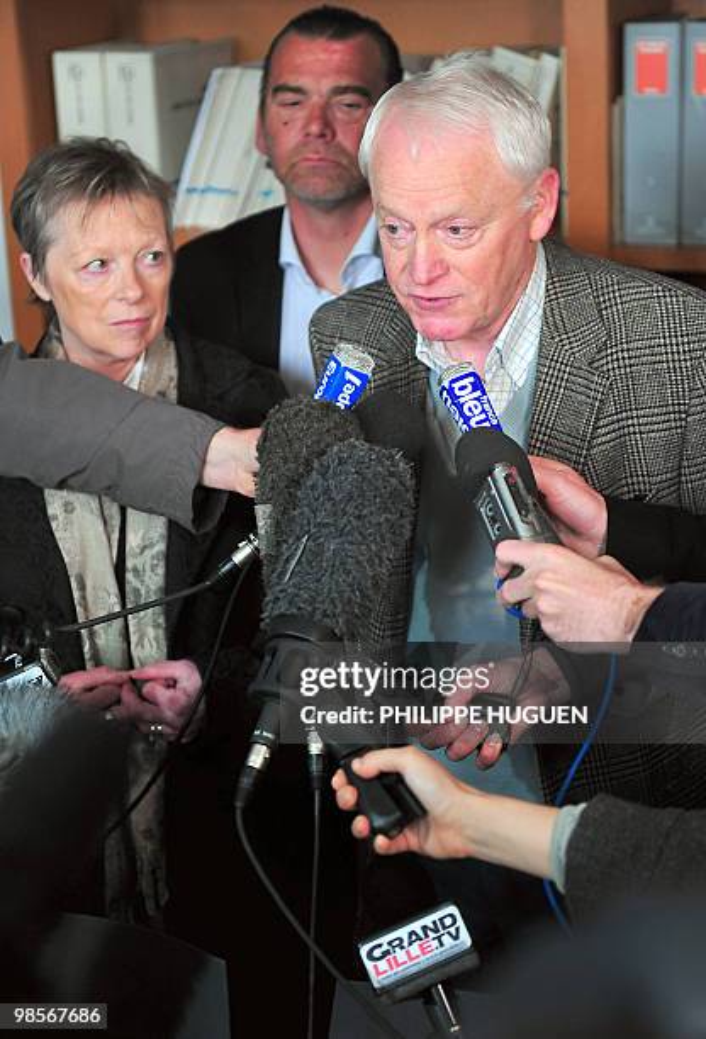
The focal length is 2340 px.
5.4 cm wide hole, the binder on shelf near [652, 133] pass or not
Nope.
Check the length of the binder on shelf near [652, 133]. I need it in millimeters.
326 mm.
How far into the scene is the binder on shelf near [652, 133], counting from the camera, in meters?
Roughly 3.459 m.
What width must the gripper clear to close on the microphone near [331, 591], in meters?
Just about 0.101 m.
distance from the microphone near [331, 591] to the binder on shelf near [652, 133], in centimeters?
The distance is about 159.4 cm.
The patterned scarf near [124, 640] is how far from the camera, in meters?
The camera is 2.748 m from the patterned scarf near [124, 640].
